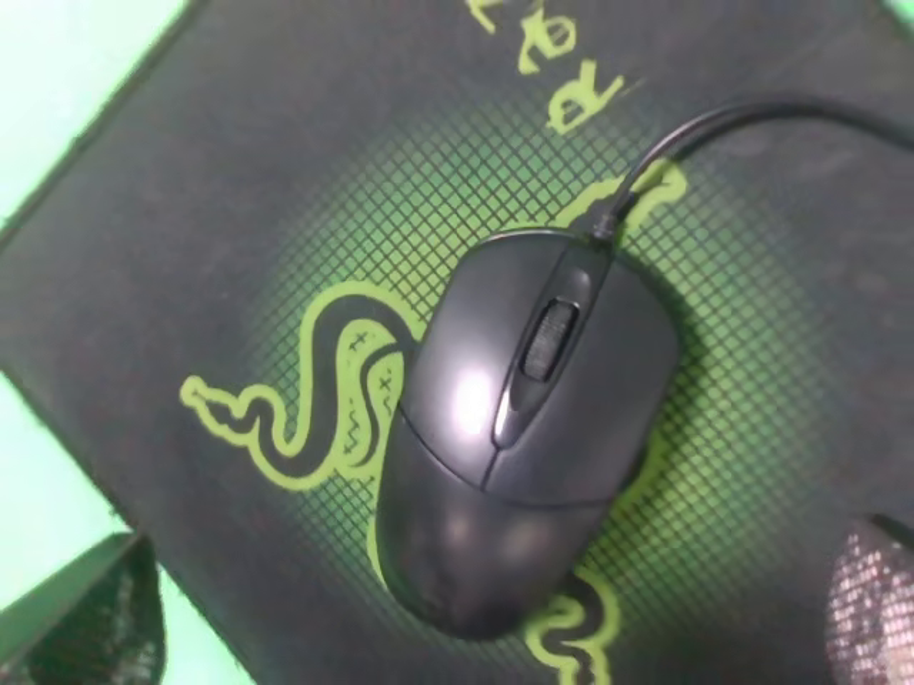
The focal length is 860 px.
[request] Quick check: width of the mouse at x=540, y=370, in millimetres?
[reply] Close to 57 millimetres.
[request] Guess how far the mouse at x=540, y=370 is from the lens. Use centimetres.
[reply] About 19.7 centimetres from the camera.
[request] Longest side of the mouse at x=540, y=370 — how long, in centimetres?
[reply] My estimate is 10.4 centimetres.
